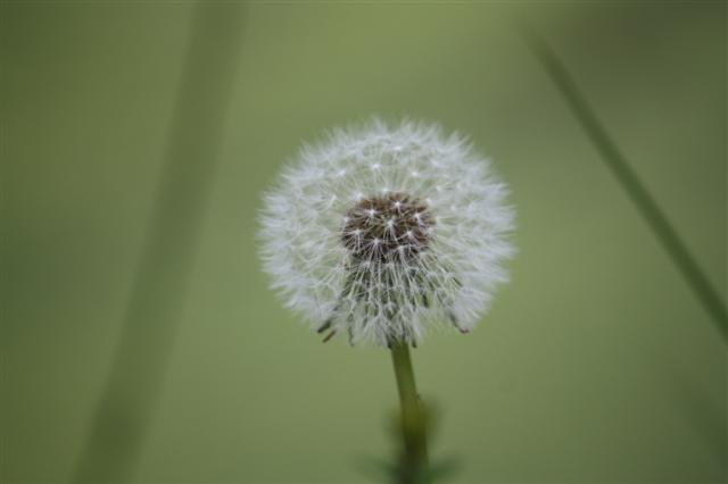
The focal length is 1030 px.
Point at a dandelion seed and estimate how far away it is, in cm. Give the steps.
Location: (387, 234)
Opposite edges: (262, 239), (510, 230)
Size in pixels = sqrt((510 - 262)**2 + (239 - 230)**2) = 248 px
Actual size ~ 4.4 cm
Distance from the camera = focal length * actual size / size in pixels = 1030 * 4.4 / 248 = 18.3 cm
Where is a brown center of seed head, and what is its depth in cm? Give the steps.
Location: (387, 228)
Opposite edges: (341, 235), (433, 220)
Size in pixels = sqrt((433 - 341)**2 + (235 - 220)**2) = 93 px
Actual size ~ 1.6 cm
Distance from the camera = focal length * actual size / size in pixels = 1030 * 1.6 / 93 = 17.7 cm
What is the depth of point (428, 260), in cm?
17.5
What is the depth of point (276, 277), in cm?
18.3
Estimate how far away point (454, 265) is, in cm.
17.8
